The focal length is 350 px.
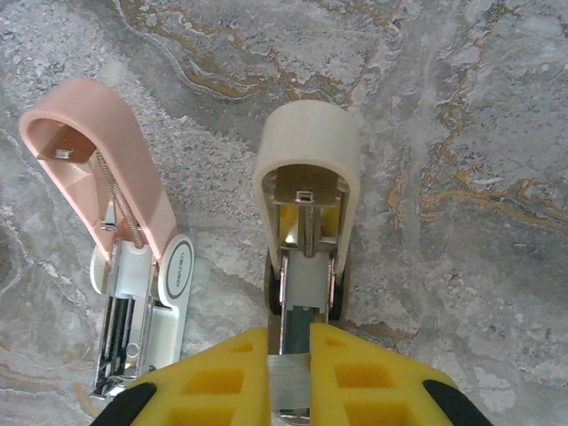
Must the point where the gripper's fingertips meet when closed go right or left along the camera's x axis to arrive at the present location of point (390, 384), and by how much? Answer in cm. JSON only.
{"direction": "right", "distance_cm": 2.0}

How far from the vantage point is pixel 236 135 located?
0.464 feet

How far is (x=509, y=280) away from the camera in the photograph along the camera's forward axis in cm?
12.5

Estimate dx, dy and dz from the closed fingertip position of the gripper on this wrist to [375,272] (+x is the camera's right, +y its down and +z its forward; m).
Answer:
(0.033, -0.013, 0.037)

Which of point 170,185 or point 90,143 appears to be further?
point 170,185

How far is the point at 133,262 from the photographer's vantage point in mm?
119

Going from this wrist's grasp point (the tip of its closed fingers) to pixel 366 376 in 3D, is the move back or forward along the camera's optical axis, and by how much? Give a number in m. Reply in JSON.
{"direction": "back", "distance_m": 0.021}

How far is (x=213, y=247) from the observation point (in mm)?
138

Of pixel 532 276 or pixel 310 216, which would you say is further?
pixel 532 276

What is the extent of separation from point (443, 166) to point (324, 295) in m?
0.068

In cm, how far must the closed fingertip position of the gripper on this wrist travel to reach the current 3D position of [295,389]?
1.3

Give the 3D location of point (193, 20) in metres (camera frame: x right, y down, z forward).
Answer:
(-0.040, -0.083, 0.148)

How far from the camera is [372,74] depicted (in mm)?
138

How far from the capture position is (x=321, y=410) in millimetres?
56

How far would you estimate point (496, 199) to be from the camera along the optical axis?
5.06 inches

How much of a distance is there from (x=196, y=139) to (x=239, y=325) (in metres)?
0.077

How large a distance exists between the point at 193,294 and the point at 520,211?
0.421 feet

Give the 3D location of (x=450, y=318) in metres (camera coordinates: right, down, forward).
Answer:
(0.061, 0.038, 0.126)

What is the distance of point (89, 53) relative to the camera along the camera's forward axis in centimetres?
15.2

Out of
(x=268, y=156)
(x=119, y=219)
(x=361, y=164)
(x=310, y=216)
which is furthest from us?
(x=361, y=164)

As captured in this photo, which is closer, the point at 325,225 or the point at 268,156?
the point at 268,156

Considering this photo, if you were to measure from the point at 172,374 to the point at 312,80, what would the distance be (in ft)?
0.384

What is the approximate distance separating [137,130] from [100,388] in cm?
8.7

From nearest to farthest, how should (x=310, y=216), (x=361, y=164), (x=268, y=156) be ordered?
(x=268, y=156) < (x=310, y=216) < (x=361, y=164)

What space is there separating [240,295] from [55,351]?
8.1cm

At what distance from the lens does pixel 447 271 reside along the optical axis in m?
0.128

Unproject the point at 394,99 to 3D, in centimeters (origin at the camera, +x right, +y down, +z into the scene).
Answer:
(4.3, -4.5, 13.6)
